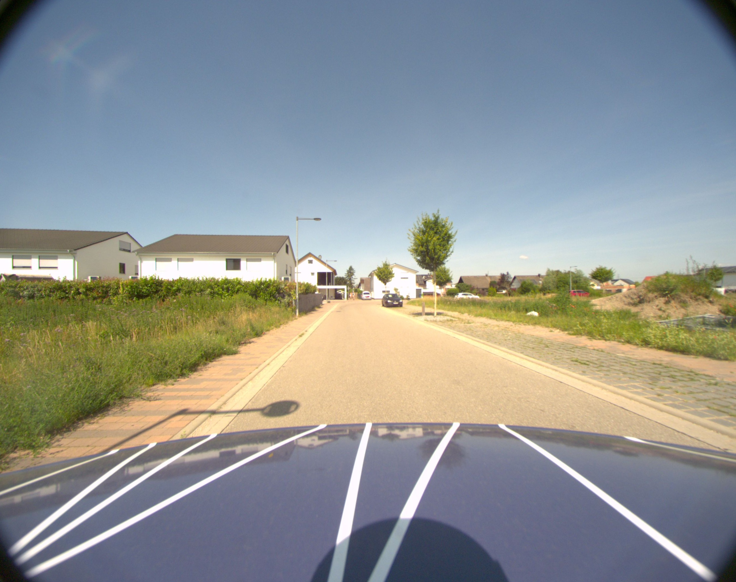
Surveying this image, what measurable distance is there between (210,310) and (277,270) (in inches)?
706

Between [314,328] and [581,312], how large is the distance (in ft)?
42.5

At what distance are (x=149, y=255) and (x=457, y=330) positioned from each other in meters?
31.8

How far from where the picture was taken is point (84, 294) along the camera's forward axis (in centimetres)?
1527

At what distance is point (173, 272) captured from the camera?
1076 inches

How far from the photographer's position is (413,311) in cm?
2153

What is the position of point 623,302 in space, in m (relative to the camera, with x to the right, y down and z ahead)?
(12.09, 0.41, 12.28)

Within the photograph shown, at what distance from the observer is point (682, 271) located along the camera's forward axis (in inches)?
437

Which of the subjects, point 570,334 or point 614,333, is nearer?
point 614,333

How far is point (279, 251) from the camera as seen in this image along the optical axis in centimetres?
2997

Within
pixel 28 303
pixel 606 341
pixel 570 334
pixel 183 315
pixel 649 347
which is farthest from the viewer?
pixel 28 303

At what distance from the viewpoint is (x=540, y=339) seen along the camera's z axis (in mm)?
7953

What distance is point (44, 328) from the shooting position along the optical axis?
8.82m

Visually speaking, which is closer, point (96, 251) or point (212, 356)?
point (212, 356)

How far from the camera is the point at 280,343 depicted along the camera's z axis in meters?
8.62

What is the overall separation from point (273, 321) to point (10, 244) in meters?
34.8

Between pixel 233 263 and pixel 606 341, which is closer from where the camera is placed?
pixel 606 341

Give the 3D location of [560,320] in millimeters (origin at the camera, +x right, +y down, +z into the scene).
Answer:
(8447, 1179, 11458)

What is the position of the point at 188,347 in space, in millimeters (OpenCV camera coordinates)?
(-4189, 1252, 5994)

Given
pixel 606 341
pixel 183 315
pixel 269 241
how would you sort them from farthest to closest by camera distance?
pixel 269 241 → pixel 183 315 → pixel 606 341

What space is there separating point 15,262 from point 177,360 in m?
37.4

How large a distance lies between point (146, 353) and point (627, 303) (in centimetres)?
1805

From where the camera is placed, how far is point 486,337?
28.3ft
